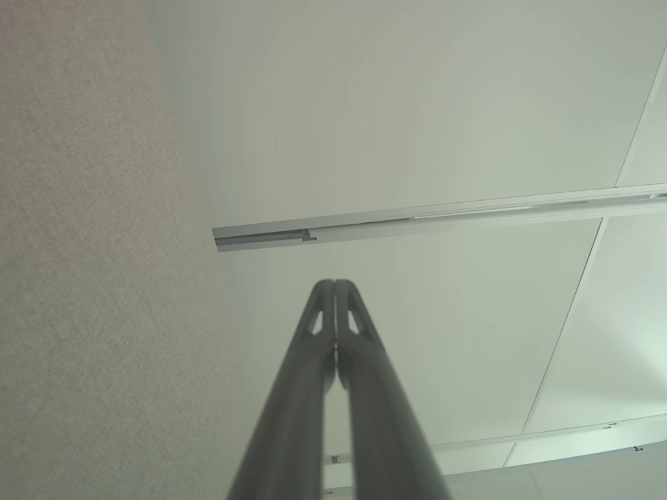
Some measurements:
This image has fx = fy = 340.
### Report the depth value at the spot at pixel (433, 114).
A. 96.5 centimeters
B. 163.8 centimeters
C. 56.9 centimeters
C. 56.9 centimeters

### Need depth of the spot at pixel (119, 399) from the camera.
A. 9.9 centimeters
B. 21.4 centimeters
B. 21.4 centimeters

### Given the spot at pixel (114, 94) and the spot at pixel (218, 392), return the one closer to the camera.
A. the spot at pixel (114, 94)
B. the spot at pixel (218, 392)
A. the spot at pixel (114, 94)

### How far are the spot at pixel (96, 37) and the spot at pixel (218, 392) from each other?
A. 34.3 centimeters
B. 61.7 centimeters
A. 34.3 centimeters

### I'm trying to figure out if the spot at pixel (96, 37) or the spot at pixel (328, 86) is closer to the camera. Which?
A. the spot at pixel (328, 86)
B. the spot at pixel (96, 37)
B. the spot at pixel (96, 37)

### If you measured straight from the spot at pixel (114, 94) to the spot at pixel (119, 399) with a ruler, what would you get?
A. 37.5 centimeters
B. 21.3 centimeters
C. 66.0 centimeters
B. 21.3 centimeters

